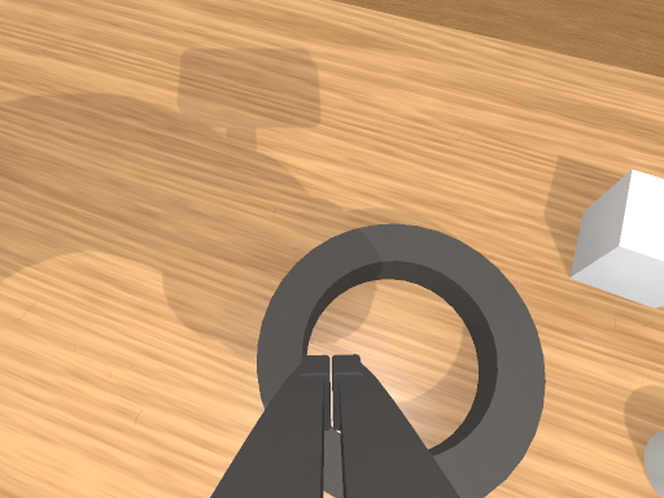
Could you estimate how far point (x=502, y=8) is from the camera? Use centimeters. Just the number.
133.2
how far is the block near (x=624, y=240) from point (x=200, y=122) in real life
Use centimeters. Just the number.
21.7
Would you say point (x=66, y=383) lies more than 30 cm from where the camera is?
no
